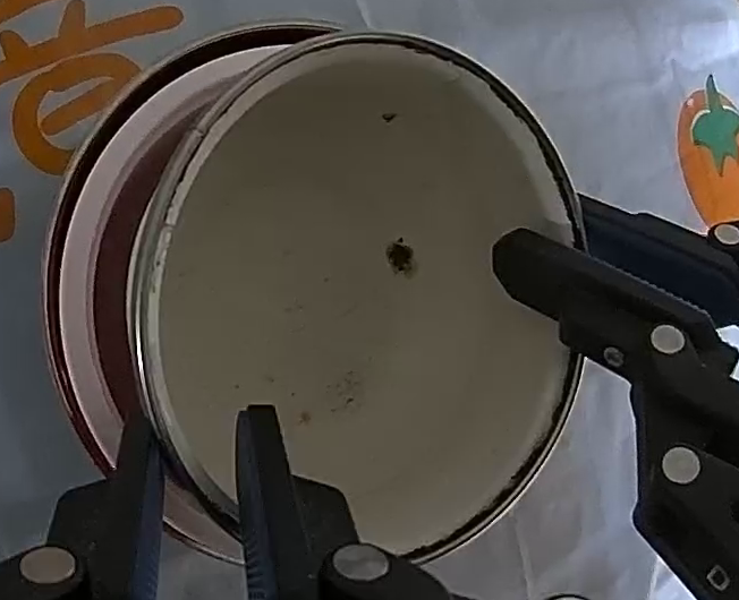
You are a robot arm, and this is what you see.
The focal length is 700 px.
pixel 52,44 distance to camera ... 18 centimetres
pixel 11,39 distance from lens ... 18 centimetres
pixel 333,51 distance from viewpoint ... 13 centimetres
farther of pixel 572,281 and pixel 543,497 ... pixel 543,497
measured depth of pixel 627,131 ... 30 centimetres
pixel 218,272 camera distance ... 16 centimetres
